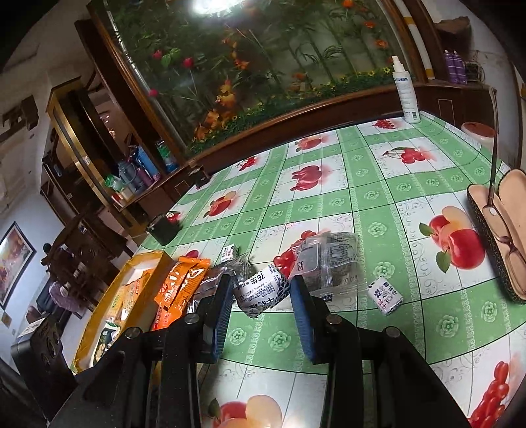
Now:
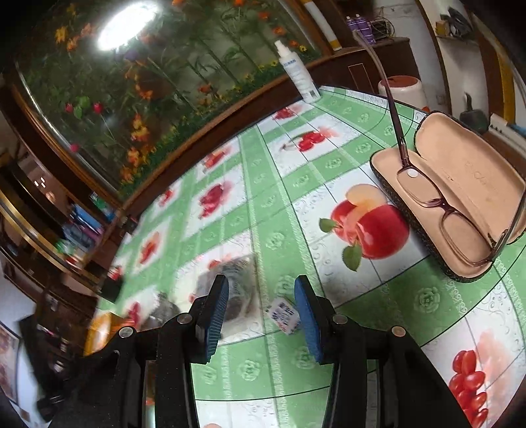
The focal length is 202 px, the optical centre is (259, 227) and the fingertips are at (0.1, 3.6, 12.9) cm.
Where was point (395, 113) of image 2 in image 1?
[492, 160]
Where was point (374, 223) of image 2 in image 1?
[462, 240]
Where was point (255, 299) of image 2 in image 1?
[353, 275]
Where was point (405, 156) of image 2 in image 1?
[491, 196]
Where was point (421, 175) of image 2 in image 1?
[498, 216]
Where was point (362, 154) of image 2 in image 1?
[456, 183]
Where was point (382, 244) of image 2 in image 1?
[466, 258]
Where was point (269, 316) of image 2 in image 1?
[370, 292]
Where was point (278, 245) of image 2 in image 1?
[381, 234]
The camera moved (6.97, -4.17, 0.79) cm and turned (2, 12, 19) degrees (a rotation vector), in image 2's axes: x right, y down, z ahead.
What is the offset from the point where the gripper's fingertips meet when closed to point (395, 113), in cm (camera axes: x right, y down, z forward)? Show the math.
In image 1: (492, 160)
Lens distortion: too large to triangulate
Estimated depth ≈ 12.6 cm
Right of the camera ≈ 11.9 cm
Down from the camera ≈ -9.9 cm
Offset = (right, down, depth) − fingertips = (11.9, -9.9, 12.6) − (0.1, 3.6, 12.9) = (11.8, -13.5, -0.3) cm
Would the fingertips close on that exact spot? no
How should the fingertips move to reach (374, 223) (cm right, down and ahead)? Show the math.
In image 1: (462, 240)
Lens distortion: too large to triangulate
Estimated depth ≈ 16.2 cm
Right of the camera ≈ 10.4 cm
Down from the camera ≈ -0.4 cm
Offset = (right, down, depth) − fingertips = (10.4, -0.4, 16.2) − (0.1, 3.6, 12.9) = (10.3, -4.0, 3.3) cm
Would the fingertips close on that exact spot? no
